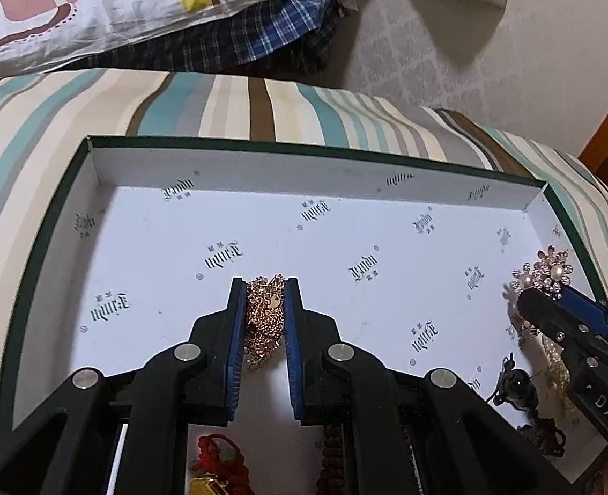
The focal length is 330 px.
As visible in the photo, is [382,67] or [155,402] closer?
[155,402]

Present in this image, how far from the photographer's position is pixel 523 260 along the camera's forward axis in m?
0.210

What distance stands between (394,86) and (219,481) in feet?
3.022

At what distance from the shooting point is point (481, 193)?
21.8 cm

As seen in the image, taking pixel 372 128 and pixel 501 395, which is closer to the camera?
pixel 501 395

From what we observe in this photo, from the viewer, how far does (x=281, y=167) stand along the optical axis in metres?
0.171

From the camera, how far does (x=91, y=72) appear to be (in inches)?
9.64

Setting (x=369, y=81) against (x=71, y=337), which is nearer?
(x=71, y=337)

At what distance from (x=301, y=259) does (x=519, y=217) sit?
0.200 metres

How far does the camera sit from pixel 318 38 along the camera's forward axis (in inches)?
30.34

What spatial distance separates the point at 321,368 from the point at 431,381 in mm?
26

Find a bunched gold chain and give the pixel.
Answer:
(264,318)

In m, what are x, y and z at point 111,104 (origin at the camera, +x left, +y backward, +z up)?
(0.144, -0.201, 0.105)

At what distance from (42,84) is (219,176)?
9.16 inches

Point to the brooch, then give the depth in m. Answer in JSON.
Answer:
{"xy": [545, 272], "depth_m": 0.169}

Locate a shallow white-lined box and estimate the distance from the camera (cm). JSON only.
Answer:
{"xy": [94, 162], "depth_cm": 14.3}

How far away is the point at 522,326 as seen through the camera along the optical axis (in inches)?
6.92

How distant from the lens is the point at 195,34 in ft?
1.564

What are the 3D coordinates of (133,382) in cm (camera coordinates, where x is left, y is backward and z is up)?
(3.7, -6.3, -3.2)

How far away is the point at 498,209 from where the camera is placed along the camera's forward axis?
0.769 ft
